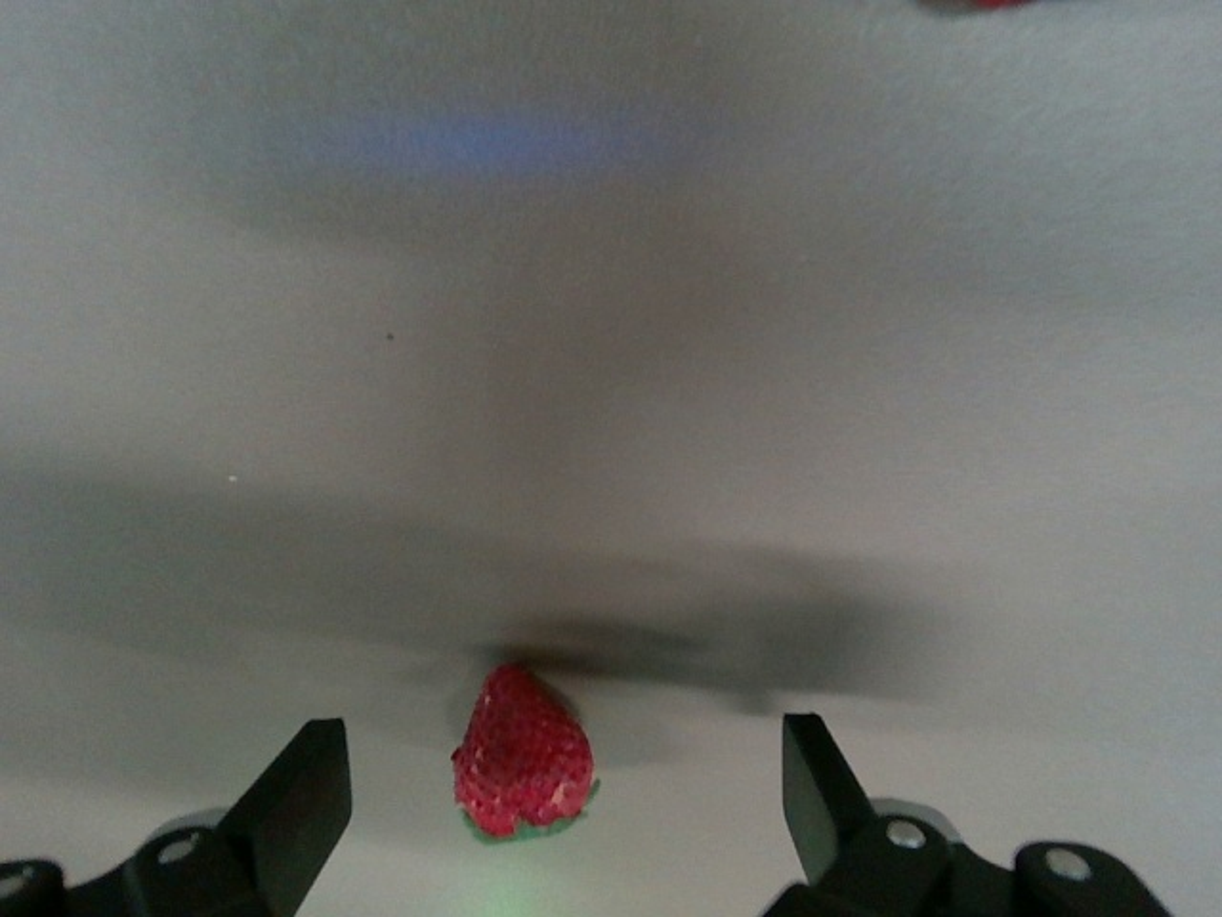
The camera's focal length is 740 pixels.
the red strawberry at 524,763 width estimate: 0.03m.
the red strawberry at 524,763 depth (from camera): 0.16m.
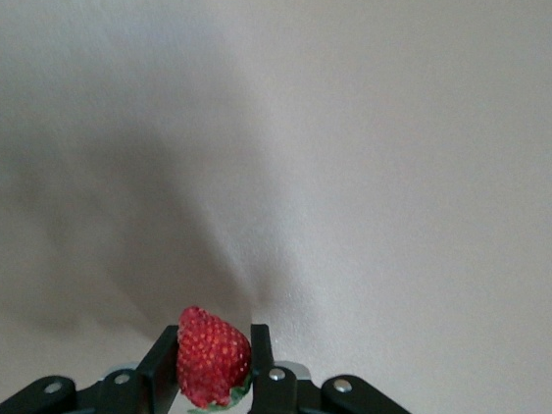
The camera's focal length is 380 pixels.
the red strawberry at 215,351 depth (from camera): 0.13m.
